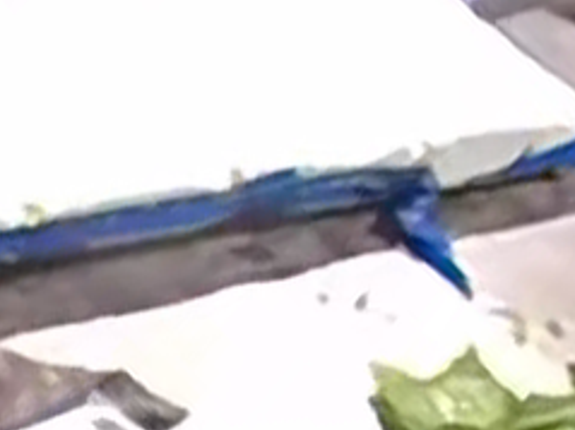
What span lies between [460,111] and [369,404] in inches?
20.27

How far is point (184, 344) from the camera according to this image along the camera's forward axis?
4.050 ft

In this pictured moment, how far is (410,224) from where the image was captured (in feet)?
4.490

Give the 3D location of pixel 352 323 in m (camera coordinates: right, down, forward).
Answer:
(0.045, 0.074, 1.250)

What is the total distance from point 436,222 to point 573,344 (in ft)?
0.505

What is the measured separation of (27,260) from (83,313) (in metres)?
0.054

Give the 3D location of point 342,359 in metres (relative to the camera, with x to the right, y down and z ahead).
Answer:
(0.037, 0.096, 1.210)

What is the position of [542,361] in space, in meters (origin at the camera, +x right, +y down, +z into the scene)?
(0.179, 0.103, 1.269)

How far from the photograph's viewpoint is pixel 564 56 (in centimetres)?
163.1

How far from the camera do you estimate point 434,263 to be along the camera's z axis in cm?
134.2

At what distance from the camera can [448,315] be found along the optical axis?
128.0cm

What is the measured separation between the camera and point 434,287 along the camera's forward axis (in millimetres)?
1308

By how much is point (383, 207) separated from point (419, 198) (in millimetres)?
29

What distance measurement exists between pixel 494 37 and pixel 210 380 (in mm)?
547

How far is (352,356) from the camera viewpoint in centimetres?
121.5

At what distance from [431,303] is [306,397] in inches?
5.89

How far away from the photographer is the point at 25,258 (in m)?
1.296

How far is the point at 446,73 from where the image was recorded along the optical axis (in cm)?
165.9
